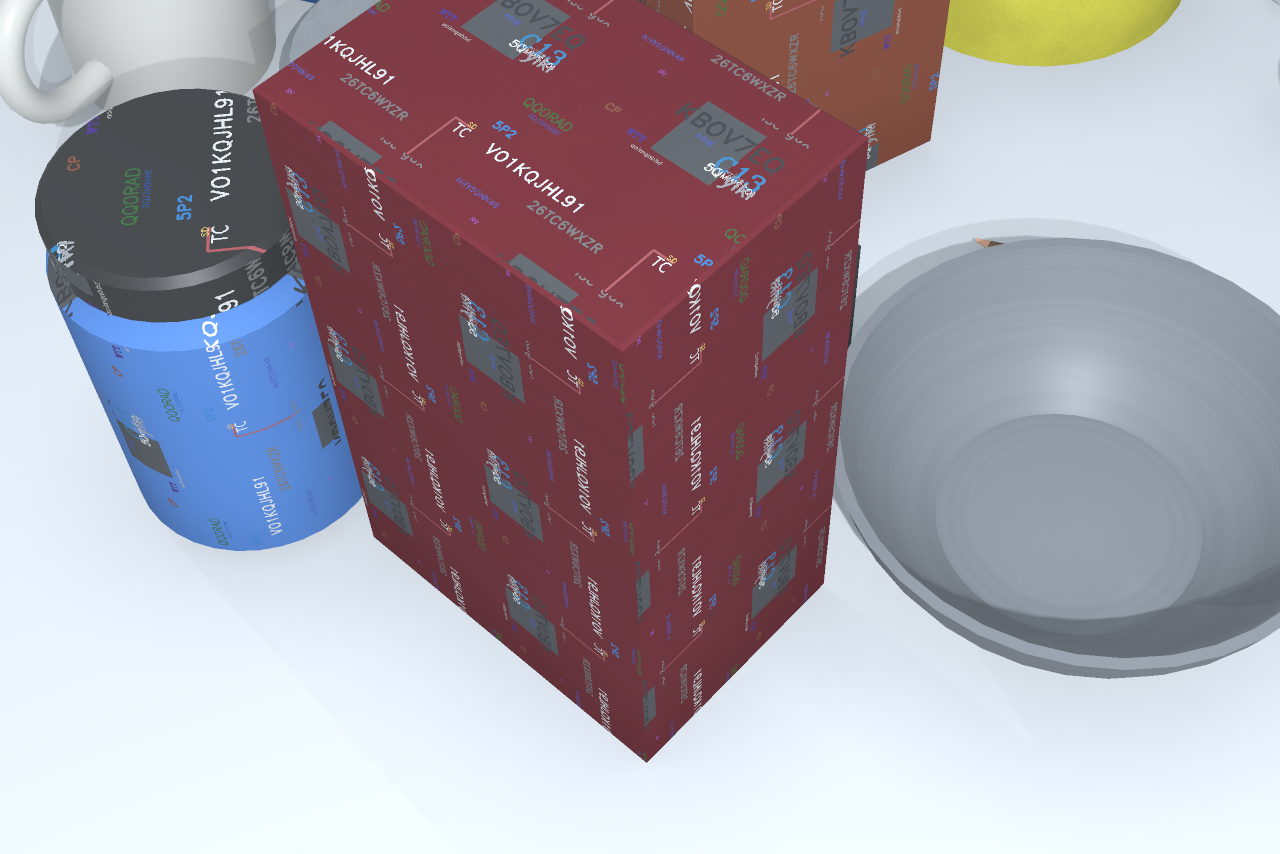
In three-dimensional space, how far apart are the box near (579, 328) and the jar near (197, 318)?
About 12.4 centimetres
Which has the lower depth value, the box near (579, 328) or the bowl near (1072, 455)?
The box
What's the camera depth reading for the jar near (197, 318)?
About 41.1 centimetres
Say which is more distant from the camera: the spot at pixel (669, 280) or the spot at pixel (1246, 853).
The spot at pixel (1246, 853)
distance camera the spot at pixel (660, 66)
About 35.9 centimetres
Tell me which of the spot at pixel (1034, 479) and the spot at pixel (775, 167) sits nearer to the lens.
The spot at pixel (775, 167)
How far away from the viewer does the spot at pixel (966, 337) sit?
About 49.8 centimetres
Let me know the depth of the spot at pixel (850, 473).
About 45.7 centimetres
